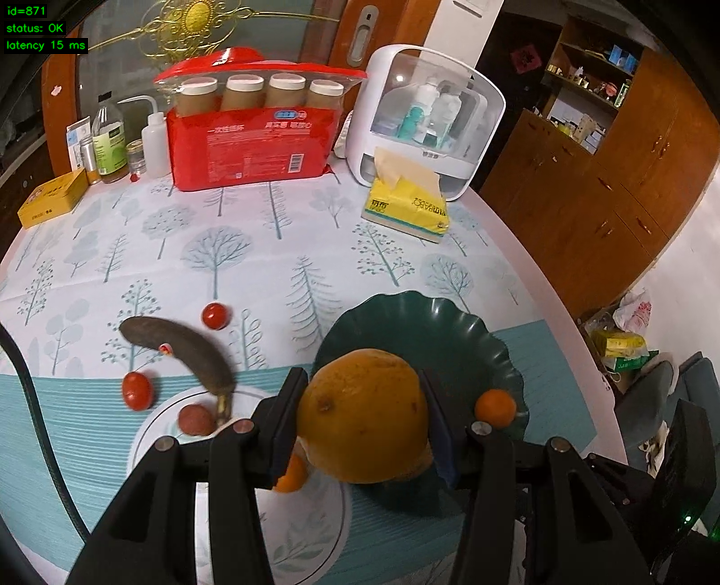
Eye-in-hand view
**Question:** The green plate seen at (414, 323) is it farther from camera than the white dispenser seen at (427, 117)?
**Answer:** No

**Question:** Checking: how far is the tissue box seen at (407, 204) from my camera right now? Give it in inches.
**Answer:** 15.7

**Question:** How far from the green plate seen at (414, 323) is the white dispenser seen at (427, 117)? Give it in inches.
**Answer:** 16.3

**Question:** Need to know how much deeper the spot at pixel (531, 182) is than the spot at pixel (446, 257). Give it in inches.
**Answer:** 44.5

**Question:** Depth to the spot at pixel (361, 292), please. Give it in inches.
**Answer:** 13.3

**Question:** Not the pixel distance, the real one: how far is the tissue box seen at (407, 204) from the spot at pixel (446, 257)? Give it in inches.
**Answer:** 4.2

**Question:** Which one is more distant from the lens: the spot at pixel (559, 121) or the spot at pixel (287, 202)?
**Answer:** spot at pixel (559, 121)

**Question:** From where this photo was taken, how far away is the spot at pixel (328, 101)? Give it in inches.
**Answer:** 13.8

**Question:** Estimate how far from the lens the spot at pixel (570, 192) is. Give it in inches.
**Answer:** 50.4

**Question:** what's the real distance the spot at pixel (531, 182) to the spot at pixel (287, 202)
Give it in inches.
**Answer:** 75.3

